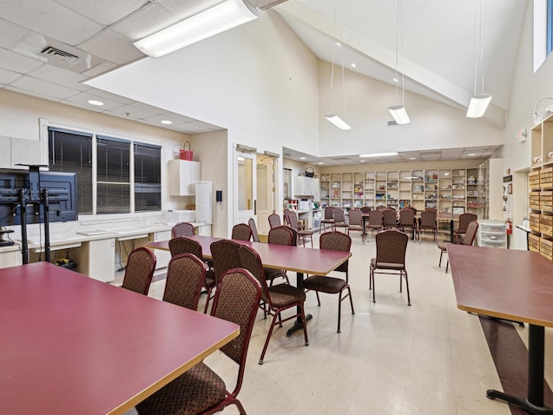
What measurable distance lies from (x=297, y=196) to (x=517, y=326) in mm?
7833

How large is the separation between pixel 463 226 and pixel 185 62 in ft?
22.4

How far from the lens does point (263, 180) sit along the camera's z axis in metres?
7.97

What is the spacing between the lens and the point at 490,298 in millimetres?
1641

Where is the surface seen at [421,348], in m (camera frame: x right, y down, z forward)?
(1.31, 1.28, 2.54)

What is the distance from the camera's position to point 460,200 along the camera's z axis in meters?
9.96

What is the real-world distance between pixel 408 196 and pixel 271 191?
6.01m

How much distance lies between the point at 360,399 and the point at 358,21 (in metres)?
6.26

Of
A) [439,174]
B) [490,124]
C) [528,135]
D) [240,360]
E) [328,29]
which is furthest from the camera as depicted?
[439,174]

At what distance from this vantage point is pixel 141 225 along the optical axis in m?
5.30

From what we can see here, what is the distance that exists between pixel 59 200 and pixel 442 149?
9.05 meters

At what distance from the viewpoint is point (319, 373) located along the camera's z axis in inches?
85.9

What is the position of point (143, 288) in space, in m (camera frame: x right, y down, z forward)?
(-1.01, 0.62, 2.13)

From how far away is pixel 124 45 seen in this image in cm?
273

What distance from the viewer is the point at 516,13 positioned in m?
4.80

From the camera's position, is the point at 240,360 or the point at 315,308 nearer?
the point at 240,360

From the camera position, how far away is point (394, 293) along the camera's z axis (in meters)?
4.01

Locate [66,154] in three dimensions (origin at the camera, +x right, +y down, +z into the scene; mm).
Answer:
(-3219, -805, 4289)

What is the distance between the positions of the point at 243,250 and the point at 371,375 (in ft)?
4.69

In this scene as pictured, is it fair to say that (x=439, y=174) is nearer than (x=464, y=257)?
No

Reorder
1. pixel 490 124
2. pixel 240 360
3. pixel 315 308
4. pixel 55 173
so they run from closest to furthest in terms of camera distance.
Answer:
pixel 240 360 < pixel 55 173 < pixel 315 308 < pixel 490 124

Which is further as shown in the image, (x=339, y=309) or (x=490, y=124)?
(x=490, y=124)

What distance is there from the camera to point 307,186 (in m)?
10.5
